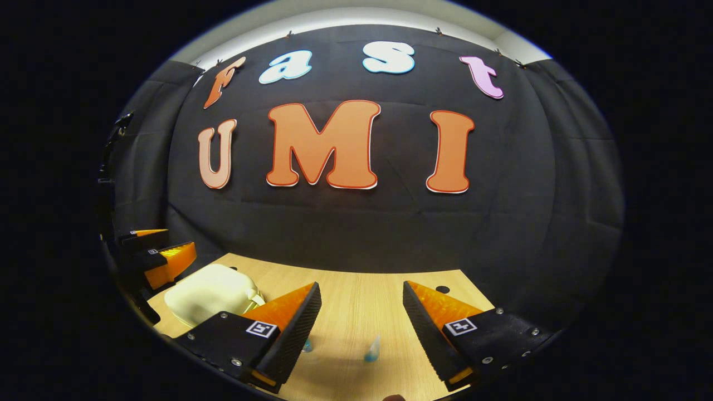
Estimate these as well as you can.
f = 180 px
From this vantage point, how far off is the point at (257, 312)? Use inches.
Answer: Approx. 3.3 in.
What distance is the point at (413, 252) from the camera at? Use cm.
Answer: Approx. 62.1 cm.
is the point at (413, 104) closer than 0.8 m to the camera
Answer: Yep.
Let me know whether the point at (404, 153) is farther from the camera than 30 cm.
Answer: Yep.
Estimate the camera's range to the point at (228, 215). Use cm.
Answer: Approx. 61.2 cm.
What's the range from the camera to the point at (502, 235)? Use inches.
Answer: Approx. 22.6 in.
